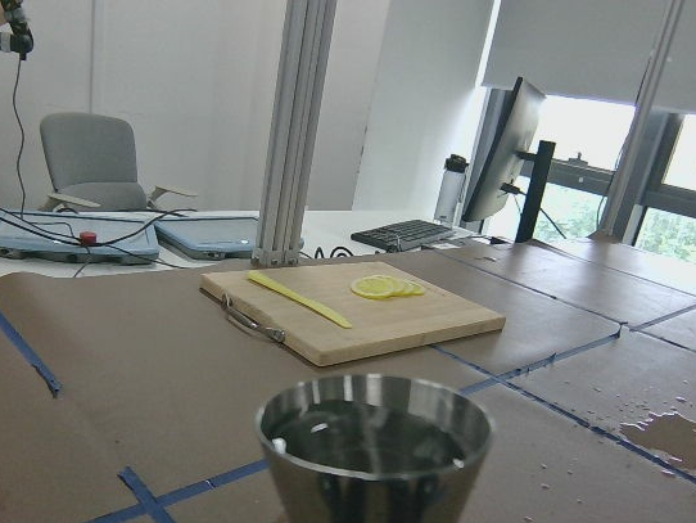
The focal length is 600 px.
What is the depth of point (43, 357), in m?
0.52
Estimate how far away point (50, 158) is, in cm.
205.4
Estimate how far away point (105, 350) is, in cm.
55.1
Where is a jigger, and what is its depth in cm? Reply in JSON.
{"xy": [371, 483], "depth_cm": 16.3}
